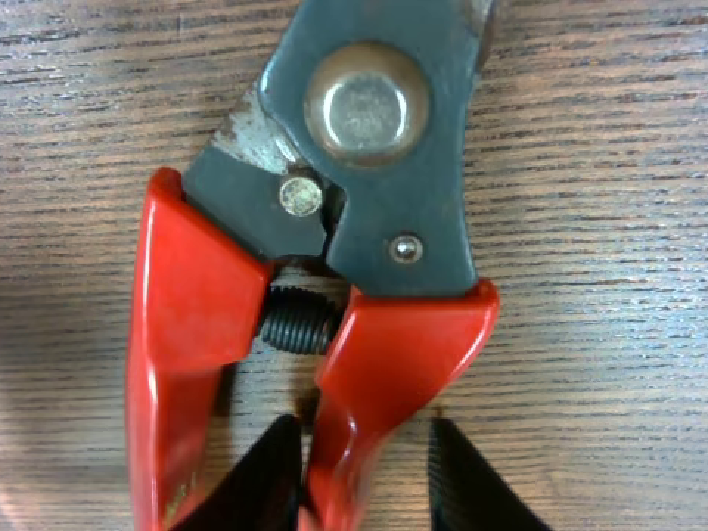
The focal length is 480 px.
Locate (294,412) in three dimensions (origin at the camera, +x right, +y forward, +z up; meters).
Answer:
(-0.012, 0.098, -0.030)

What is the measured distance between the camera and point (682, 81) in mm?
63

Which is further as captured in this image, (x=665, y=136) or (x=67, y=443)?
(x=67, y=443)

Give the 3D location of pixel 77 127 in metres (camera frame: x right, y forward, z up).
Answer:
(-0.042, 0.073, 0.021)

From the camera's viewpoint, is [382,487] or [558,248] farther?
[382,487]

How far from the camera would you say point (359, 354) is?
7.3 centimetres

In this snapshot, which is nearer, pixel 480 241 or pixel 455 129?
pixel 455 129

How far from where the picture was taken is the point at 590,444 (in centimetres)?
9.8

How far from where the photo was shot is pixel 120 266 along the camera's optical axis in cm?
8.5

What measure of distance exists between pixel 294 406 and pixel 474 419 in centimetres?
3.7

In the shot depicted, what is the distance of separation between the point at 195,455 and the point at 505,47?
0.09 meters

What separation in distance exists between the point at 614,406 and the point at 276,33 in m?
0.09

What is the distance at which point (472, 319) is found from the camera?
0.07m

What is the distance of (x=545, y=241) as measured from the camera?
7.6 centimetres

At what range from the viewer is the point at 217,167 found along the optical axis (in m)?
0.06

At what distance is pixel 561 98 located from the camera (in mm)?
65

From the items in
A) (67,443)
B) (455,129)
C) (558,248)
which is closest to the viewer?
(455,129)

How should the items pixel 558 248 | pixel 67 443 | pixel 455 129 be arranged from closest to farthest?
pixel 455 129 < pixel 558 248 < pixel 67 443

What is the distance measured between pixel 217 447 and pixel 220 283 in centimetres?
5.5

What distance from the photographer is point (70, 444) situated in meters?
0.11

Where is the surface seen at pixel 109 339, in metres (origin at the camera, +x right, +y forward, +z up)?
(-0.047, 0.093, -0.014)

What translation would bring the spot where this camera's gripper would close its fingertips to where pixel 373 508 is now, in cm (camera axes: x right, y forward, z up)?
(0.3, 1.9, -2.3)

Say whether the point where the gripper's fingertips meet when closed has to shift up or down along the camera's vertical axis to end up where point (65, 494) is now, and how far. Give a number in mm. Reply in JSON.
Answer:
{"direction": "down", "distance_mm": 22}

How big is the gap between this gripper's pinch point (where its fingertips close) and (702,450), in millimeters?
71

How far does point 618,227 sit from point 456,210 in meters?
0.03

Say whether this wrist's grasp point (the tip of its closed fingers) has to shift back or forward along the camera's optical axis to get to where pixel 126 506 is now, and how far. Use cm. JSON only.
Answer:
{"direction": "forward", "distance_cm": 2.5}

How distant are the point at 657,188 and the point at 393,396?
0.169ft
